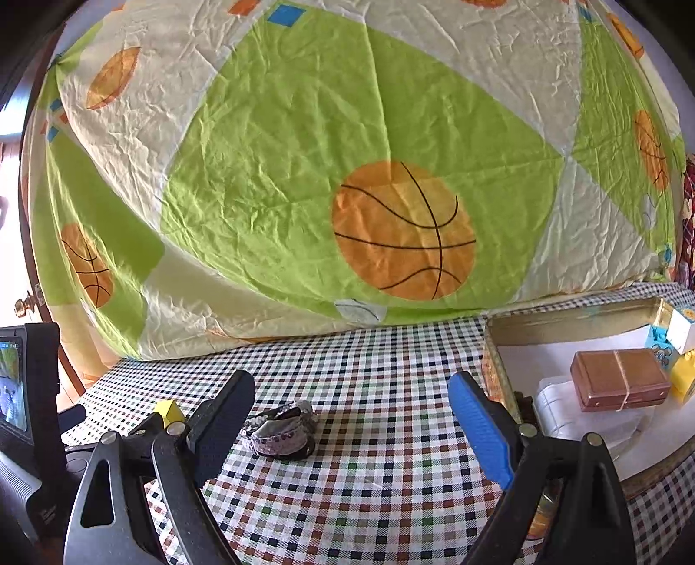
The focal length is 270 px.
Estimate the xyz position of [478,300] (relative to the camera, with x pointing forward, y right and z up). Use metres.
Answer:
(0.304, 0.159, -0.002)

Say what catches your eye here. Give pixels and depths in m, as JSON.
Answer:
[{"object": "gold-rimmed tin tray", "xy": [564, 317], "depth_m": 0.215}]

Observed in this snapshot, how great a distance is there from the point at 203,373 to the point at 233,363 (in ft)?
0.165

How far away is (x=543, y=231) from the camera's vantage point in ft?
0.854

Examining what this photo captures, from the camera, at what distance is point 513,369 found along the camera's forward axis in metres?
0.216

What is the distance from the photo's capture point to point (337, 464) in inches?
6.95

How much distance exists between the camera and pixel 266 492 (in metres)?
0.155

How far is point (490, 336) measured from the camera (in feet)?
0.690

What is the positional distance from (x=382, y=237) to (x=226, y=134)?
20.9cm

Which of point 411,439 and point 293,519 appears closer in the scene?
point 293,519

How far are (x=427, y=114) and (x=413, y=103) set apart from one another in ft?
0.061

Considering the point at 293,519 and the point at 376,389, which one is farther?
the point at 376,389

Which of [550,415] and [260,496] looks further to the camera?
[260,496]

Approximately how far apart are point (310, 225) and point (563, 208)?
318 millimetres

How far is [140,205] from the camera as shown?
266 millimetres

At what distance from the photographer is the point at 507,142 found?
0.226 metres

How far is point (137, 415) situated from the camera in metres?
0.240

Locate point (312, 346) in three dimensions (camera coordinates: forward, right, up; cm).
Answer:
(34.3, -4.9, -6.2)
